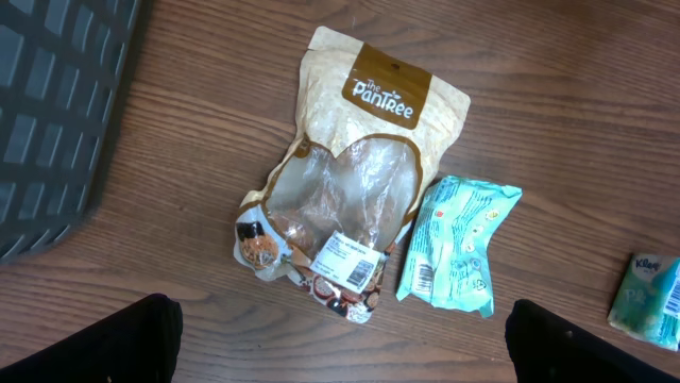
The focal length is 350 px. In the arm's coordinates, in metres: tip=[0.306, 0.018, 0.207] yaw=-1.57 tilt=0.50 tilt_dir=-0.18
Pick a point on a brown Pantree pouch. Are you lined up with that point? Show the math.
Brown Pantree pouch: pixel (322, 223)
Going straight down, the gripper lands at: (318, 243)
Offset right in the image ≈ 0.003 m
Offset up in the image ≈ 0.016 m
Image right, in the arm's axes = (cos(yaw), sin(yaw)) = (cos(-1.57), sin(-1.57)) = (0.001, -1.000)
Image up, in the arm's axes = (-sin(yaw), cos(yaw)) = (1.000, 0.001)
Move = offset right × image right + offset up × image up = 0.003 × (0.001, -1.000) + 0.016 × (1.000, 0.001) = (0.016, -0.003) m
Goal = tip + move = (0.306, 0.018) + (0.016, -0.003) = (0.322, 0.015) m
Length of the move = √(0.016² + (-0.003)²) = 0.016 m
Lined up (within 0.02 m)? 0.016 < 0.02, so yes
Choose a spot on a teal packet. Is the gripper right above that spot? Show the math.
Teal packet: pixel (469, 205)
Going straight down, the gripper lands at: (318, 243)
Offset right in the image ≈ 0.124 m
Offset up in the image ≈ 0.031 m
Image right, in the arm's axes = (cos(yaw), sin(yaw)) = (cos(-1.57), sin(-1.57)) = (0.001, -1.000)
Image up, in the arm's axes = (-sin(yaw), cos(yaw)) = (1.000, 0.001)
Move = offset right × image right + offset up × image up = 0.124 × (0.001, -1.000) + 0.031 × (1.000, 0.001) = (0.031, -0.124) m
Goal = tip + move = (0.306, 0.018) + (0.031, -0.124) = (0.337, -0.106) m
Length of the move = √(0.031² + (-0.124)²) = 0.128 m
Lined up (within 0.02 m)? 0.128 ≥ 0.02, so no
